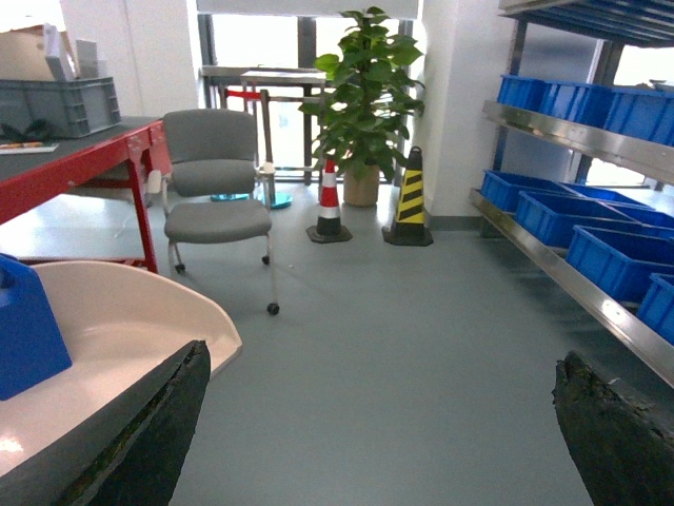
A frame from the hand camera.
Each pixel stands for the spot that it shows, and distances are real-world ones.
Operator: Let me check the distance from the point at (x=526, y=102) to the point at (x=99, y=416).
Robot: 2.53 m
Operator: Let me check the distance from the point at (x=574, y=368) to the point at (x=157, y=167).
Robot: 2.48 m
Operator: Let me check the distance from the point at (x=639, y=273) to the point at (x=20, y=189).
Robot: 2.09 m
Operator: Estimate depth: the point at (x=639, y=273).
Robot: 1.54 m
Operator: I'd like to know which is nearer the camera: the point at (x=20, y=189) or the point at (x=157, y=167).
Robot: the point at (x=20, y=189)
